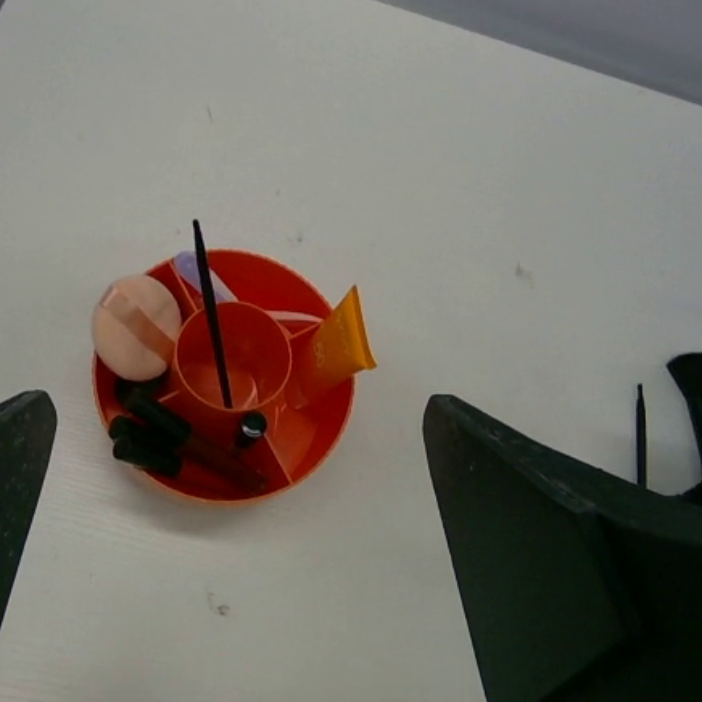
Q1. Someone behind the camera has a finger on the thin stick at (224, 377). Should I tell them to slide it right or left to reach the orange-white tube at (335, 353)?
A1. right

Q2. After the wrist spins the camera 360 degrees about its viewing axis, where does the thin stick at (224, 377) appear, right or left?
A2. left

